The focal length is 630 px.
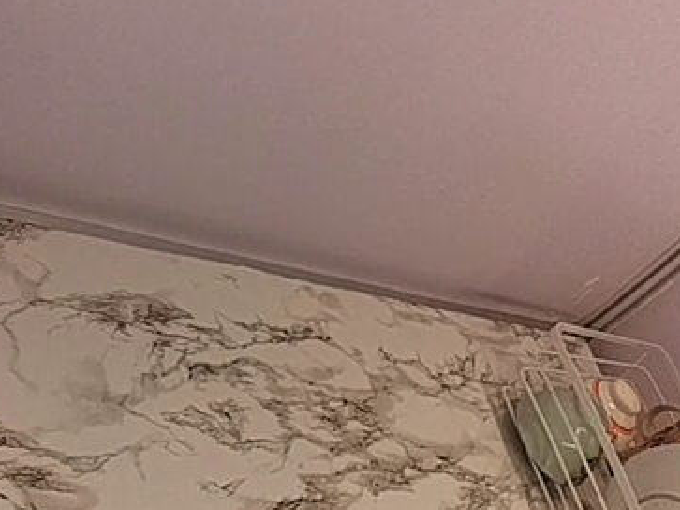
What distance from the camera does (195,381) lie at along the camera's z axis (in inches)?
18.25

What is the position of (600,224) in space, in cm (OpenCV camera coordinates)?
(32.9, -4.0, 75.4)

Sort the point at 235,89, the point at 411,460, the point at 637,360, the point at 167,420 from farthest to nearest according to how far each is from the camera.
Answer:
the point at 637,360, the point at 411,460, the point at 235,89, the point at 167,420

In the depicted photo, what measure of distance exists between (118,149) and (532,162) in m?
0.400

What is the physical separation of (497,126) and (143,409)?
0.395 meters

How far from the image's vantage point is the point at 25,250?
44.3 centimetres

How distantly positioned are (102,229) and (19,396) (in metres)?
0.176

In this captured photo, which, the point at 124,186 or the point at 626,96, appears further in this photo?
the point at 626,96

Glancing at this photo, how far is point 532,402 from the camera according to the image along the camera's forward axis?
64.1cm

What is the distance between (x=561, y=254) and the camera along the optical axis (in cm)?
78.2

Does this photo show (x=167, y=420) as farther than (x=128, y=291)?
No

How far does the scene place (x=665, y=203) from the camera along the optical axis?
30.14 inches

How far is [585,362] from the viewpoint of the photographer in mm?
884

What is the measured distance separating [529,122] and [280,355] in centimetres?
31.7

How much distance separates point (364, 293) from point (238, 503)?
0.990 feet

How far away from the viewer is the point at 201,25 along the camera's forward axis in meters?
0.411

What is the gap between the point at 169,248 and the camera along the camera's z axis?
541 mm

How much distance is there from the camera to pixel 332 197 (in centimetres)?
58.3

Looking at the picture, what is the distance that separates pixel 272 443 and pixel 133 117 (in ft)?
0.885

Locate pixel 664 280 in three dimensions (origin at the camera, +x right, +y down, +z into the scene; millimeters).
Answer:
(495, 36, 881)

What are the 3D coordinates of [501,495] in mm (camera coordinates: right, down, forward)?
(161, 237, 582)

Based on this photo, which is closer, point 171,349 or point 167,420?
point 167,420

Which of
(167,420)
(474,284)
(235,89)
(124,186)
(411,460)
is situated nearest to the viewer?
(167,420)
